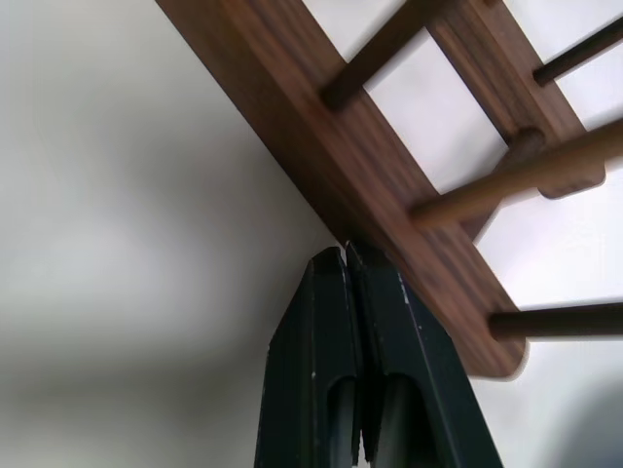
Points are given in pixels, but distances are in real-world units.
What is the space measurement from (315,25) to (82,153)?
61 millimetres

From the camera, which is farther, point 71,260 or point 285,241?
point 285,241

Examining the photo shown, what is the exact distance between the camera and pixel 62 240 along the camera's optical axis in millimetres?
77

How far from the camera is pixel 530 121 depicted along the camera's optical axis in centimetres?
15.0

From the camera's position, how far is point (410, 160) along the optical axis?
0.10 metres

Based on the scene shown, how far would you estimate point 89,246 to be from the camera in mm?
79

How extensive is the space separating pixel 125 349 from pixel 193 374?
15mm

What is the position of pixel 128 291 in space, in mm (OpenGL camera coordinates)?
(-38, -12, -81)

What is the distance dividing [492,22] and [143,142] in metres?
0.14

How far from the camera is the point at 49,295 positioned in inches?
2.92

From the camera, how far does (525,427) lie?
12.2 cm

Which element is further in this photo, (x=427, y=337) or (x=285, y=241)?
(x=285, y=241)

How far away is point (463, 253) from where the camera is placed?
100mm

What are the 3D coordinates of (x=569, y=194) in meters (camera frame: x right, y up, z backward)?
(0.115, 0.016, -0.165)

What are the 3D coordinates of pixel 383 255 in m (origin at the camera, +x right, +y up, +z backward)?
(0.016, -0.005, -0.083)

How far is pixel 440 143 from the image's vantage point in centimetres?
13.5

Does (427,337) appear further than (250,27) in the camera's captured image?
No

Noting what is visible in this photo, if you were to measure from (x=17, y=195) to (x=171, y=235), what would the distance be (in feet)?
0.10

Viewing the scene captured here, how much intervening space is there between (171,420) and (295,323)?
36 mm

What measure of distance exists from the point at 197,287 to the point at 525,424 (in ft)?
0.37

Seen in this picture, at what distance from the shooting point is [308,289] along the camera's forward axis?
0.242 feet
